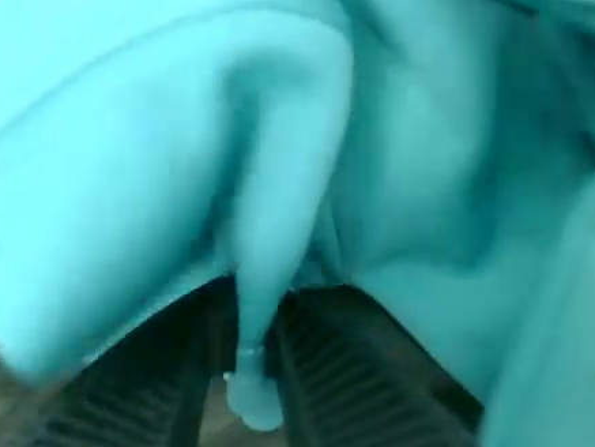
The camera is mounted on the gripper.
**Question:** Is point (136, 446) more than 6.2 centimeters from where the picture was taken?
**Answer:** Yes.

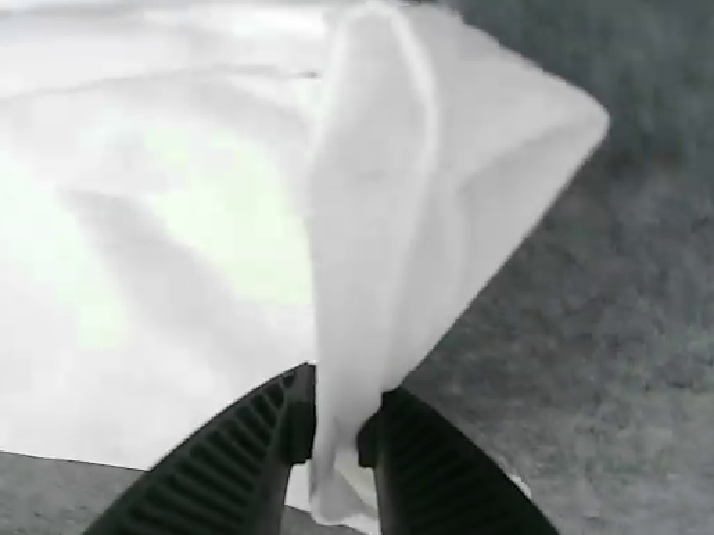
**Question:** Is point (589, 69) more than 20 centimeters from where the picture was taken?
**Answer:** No.

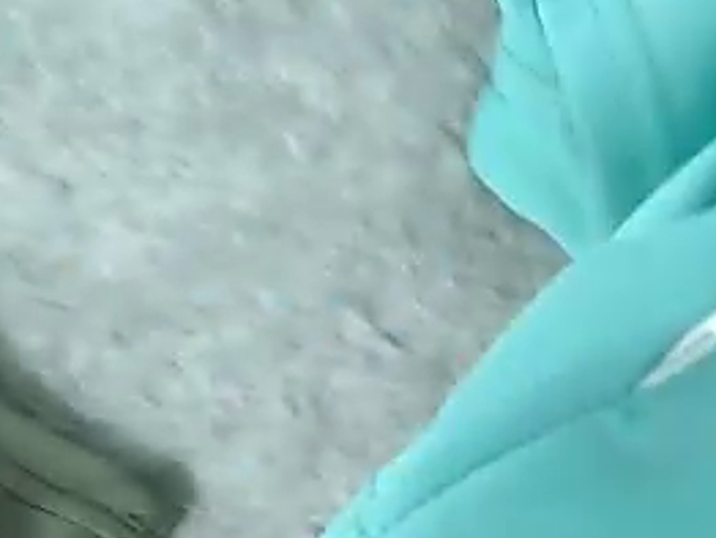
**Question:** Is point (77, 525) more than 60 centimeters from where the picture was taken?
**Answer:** No.

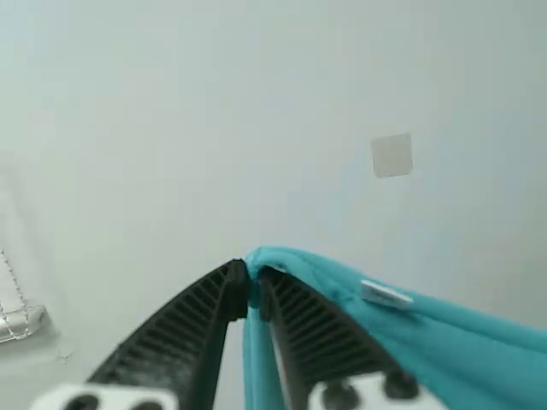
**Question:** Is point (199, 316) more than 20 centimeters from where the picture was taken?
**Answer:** No.

